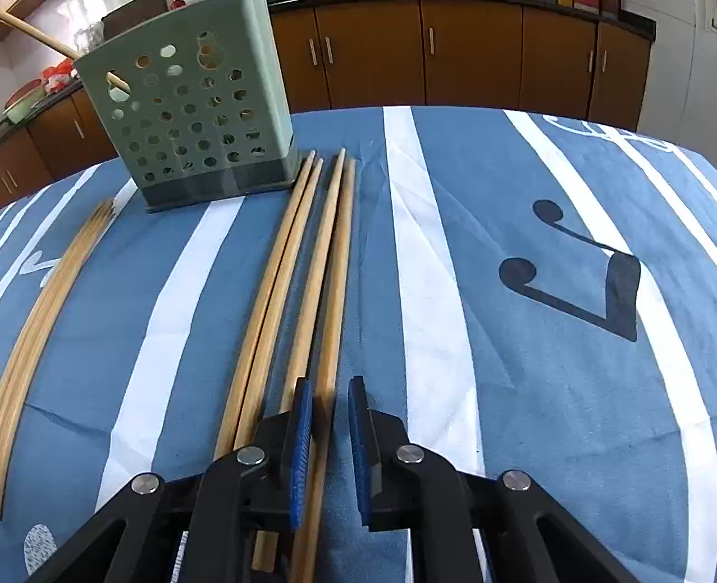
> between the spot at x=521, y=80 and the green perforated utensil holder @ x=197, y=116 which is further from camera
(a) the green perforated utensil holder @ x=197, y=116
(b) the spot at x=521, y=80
(b) the spot at x=521, y=80
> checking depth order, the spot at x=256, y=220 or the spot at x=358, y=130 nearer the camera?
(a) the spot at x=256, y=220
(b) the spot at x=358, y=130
(a) the spot at x=256, y=220
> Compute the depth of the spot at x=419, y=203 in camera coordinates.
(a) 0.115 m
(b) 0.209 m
(b) 0.209 m
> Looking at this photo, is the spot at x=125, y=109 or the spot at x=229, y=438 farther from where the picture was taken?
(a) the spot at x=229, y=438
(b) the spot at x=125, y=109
(b) the spot at x=125, y=109
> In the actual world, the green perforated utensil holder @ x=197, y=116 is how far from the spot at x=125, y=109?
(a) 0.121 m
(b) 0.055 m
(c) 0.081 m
(b) 0.055 m
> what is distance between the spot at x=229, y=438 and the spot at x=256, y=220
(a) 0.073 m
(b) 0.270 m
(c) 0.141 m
(c) 0.141 m
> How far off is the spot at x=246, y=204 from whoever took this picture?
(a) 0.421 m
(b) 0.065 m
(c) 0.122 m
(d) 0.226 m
(d) 0.226 m
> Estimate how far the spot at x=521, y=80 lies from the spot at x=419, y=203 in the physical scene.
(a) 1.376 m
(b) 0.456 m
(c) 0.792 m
(a) 1.376 m
